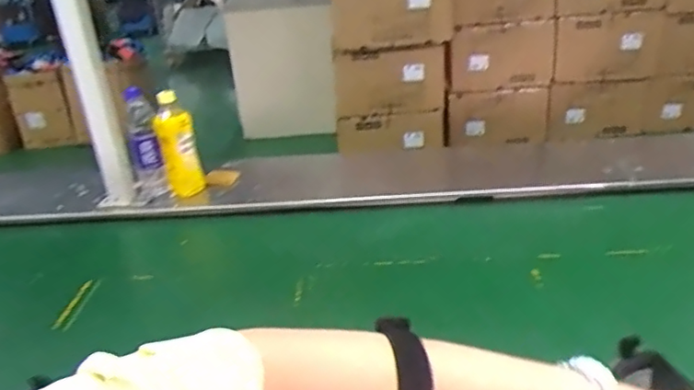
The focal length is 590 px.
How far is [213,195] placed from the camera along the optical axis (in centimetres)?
124.2

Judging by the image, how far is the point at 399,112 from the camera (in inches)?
112.76

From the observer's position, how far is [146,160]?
4.029ft

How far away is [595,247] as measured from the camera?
0.982m

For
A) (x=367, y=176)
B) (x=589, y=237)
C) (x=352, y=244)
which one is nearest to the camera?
(x=589, y=237)

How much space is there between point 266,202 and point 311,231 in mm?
108

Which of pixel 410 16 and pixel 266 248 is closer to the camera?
pixel 266 248

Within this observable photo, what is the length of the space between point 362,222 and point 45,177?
0.788 m

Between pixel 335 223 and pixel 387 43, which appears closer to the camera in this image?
pixel 335 223

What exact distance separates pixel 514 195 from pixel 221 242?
581mm

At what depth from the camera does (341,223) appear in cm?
116.1

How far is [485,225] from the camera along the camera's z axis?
1.066 m

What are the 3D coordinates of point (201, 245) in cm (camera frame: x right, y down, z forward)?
(-28.4, 9.8, 115.0)

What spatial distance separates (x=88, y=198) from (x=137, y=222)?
175 millimetres

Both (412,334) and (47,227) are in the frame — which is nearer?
(412,334)

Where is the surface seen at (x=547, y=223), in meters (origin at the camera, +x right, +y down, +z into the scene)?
(0.358, 0.050, 1.054)

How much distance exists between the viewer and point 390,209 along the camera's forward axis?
1154 millimetres

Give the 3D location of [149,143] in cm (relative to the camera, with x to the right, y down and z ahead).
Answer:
(-40.3, -10.4, 120.5)

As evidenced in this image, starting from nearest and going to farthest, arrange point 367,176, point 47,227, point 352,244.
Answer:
1. point 352,244
2. point 47,227
3. point 367,176

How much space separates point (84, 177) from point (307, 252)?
0.586 metres

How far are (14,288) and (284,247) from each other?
1.777ft

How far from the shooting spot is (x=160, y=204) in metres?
1.231

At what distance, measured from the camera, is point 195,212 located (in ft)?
3.909
